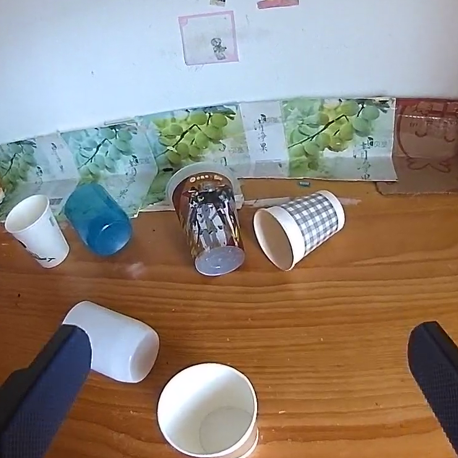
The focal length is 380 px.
<question>Which way would you flick the white plastic cup near (123, 344), right or left from the camera's view, to widen its gap to the white paper cup near (209, 408)?</question>
<answer>left</answer>
<question>From which side should air be blown at the white plastic cup near (123, 344) to move it toward the photo's middle, right or left?</question>
<answer>left</answer>
<question>To start with the rightmost of the two items in the image, which should the arm pick up, the blue cup near (102, 227) or the printed cup near (202, 190)?</question>
<answer>the printed cup</answer>
<question>If a second camera were placed far out along the first camera's view direction, facing back at it, which object would it see as closer, the white paper cup near (209, 408) or the blue cup near (102, 227)?</question>
<answer>the blue cup</answer>
<question>Trimming the image upward from its lower edge, which of the white paper cup near (209, 408) or the printed cup near (202, 190) is the last to be trimmed off?</question>
<answer>the printed cup</answer>
